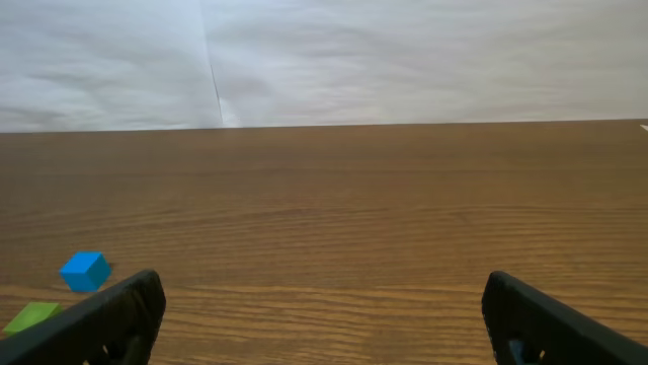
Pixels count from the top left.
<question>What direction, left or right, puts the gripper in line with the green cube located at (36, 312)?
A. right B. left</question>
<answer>B.</answer>
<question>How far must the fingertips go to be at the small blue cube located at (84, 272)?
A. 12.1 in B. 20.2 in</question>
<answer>A.</answer>
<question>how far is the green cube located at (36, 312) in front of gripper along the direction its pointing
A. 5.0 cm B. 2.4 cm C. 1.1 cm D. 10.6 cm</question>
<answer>D.</answer>
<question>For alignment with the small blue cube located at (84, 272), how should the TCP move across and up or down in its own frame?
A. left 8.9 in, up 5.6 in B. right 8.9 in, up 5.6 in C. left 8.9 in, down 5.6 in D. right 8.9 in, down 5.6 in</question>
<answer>C.</answer>
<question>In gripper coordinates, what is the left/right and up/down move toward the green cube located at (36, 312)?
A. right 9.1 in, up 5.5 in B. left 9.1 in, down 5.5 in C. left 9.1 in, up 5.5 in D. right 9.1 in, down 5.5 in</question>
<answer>B.</answer>
